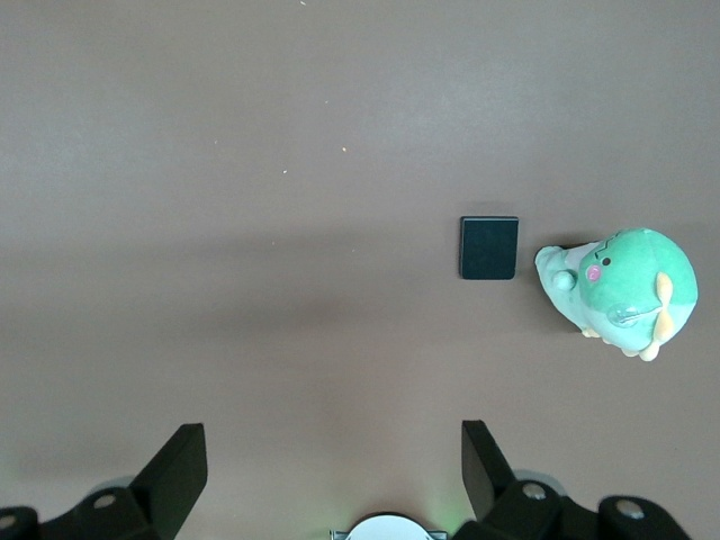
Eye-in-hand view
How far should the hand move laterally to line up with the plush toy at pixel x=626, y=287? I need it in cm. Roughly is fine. right: 27
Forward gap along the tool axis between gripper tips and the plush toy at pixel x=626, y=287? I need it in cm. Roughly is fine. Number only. 25
